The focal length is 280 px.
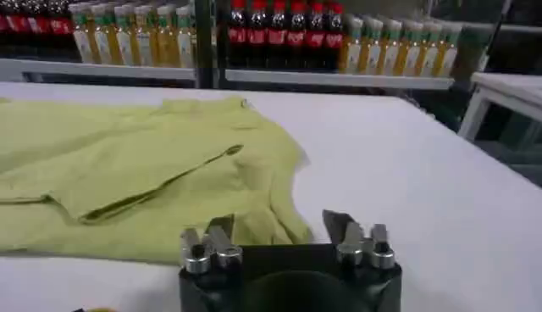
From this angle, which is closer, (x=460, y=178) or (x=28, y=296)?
(x=28, y=296)

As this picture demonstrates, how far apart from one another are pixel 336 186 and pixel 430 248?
0.350 ft

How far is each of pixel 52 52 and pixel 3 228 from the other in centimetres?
109.6

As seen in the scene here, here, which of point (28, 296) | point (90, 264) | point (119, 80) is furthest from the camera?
point (119, 80)

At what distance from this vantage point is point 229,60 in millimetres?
1048

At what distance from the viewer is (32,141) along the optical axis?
354 millimetres

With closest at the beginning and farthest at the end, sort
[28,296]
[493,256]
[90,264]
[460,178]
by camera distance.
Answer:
[28,296] → [90,264] → [493,256] → [460,178]

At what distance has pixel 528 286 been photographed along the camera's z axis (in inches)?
8.13

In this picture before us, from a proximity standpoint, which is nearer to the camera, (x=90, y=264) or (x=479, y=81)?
(x=90, y=264)

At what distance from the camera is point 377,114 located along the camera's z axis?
20.55 inches

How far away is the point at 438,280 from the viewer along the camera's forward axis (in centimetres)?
20.6

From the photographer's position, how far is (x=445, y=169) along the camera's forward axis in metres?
0.354

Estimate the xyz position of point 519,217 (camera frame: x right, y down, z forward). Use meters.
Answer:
(0.245, 0.056, 0.277)

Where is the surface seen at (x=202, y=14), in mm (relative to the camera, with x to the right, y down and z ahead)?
(-226, -462, 880)

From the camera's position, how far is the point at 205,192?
0.933ft

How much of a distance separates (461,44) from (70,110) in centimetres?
124.1

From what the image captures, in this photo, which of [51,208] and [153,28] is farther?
[153,28]

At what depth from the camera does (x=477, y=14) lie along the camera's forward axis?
3.235ft

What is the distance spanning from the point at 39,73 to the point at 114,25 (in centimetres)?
50.4

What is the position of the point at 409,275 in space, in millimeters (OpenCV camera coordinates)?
(101, 85, 208)

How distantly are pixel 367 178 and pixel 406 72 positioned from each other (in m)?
0.928

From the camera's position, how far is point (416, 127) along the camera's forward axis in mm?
476

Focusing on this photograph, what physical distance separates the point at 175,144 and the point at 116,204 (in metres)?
0.129
